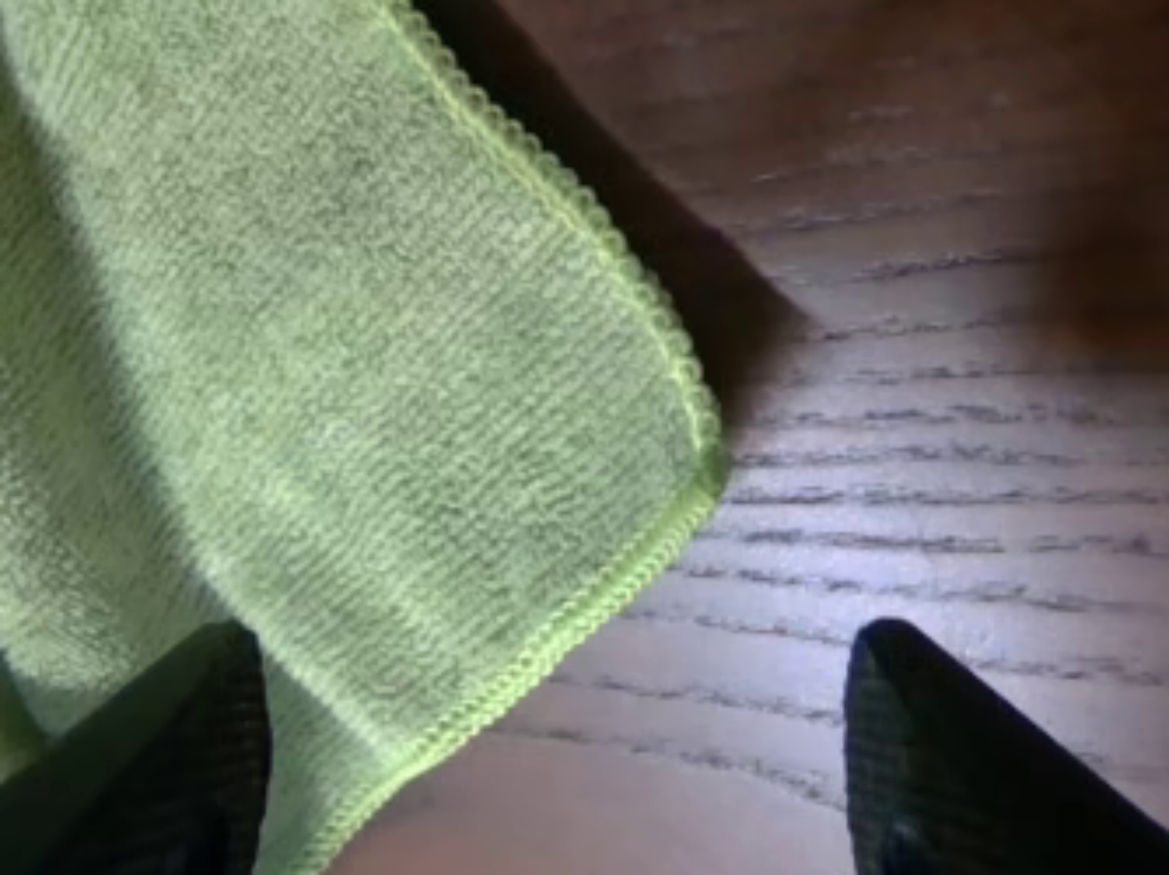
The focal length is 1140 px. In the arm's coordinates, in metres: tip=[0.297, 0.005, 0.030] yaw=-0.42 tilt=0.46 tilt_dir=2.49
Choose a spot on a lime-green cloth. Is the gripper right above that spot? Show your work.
Lime-green cloth: at (43, 316)
Where the gripper would land: (683, 512)
Gap right in the picture ≈ -0.097 m
Gap up in the picture ≈ 0.006 m
Picture right, in the arm's axes = (cos(yaw), sin(yaw)) = (cos(-0.42), sin(-0.42)) = (0.913, -0.408)
Picture up, in the arm's axes = (-sin(yaw), cos(yaw)) = (0.408, 0.913)
Move = gap right × picture right + gap up × picture up = -0.097 × (0.913, -0.408) + 0.006 × (0.408, 0.913) = (-0.086, 0.045) m
New position = tip + move = (0.297, 0.005) + (-0.086, 0.045) = (0.211, 0.050) m
Length of the move = √((-0.086)² + 0.045²) = 0.097 m
Lined up (within 0.02 m)? 0.097 ≥ 0.02, so no
